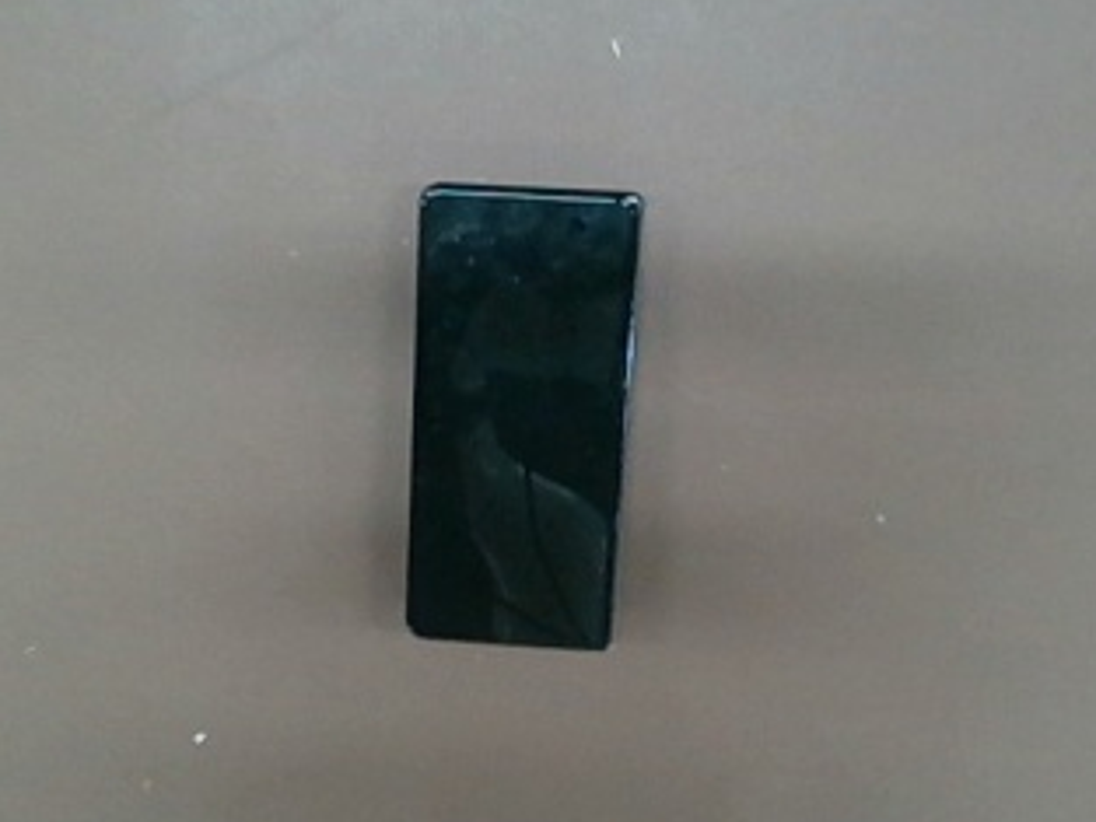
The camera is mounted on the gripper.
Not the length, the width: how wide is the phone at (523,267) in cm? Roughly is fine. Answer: 7
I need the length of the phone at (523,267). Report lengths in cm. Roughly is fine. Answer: 16
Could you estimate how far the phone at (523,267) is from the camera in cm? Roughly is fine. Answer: 44
